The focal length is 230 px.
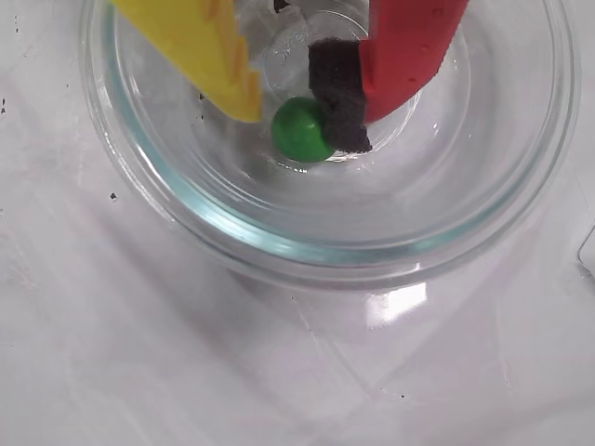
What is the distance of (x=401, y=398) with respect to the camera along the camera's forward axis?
116 mm

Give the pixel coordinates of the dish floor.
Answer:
(325,255)
